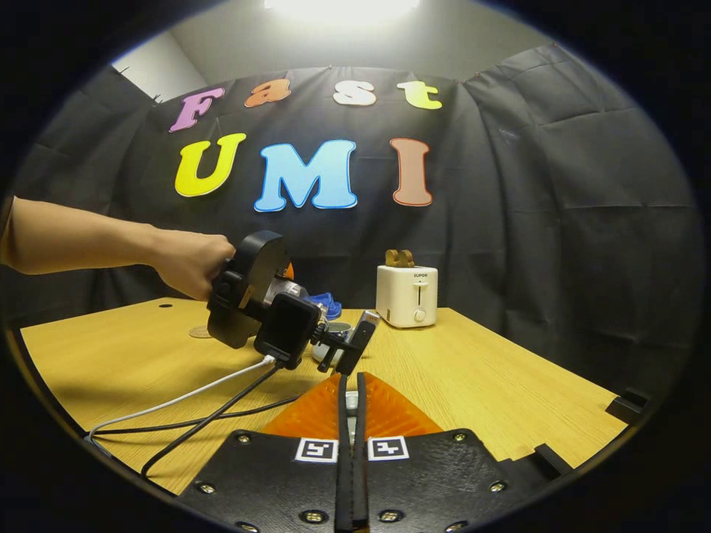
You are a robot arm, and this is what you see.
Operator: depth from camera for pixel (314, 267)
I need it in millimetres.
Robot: 781 millimetres.
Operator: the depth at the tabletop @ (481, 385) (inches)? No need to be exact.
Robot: 10 inches.
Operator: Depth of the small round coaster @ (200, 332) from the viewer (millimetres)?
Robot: 452 millimetres.
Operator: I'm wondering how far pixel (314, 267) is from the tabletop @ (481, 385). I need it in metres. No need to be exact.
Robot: 0.64 metres.
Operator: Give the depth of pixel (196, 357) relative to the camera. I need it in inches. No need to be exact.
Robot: 13 inches.
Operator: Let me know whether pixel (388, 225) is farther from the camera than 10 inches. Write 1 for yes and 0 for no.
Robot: 1
